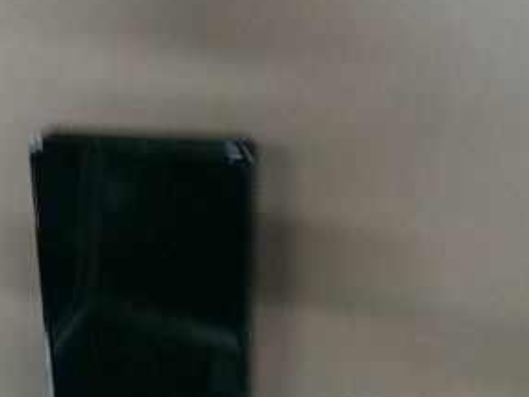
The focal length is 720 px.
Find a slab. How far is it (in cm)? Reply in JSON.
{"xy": [144, 334], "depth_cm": 23.0}
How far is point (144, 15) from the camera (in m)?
0.208
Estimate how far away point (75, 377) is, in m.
0.242
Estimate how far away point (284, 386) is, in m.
0.242
